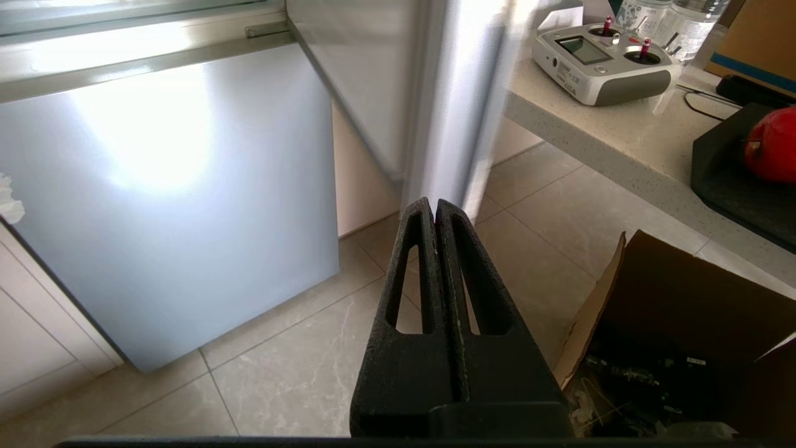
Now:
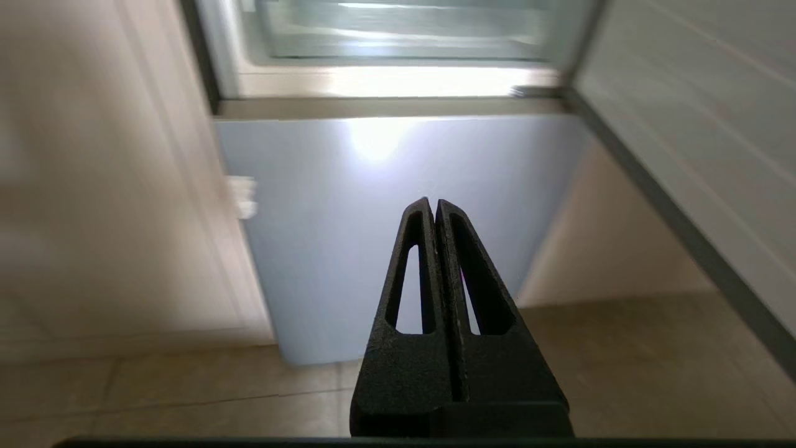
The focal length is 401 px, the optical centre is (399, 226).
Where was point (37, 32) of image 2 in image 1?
out of view
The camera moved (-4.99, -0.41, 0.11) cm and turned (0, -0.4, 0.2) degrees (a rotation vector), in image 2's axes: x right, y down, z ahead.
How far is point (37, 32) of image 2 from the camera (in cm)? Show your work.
Same point in image 1: out of view, so can't triangulate
Depth by eye: about 52.8 cm
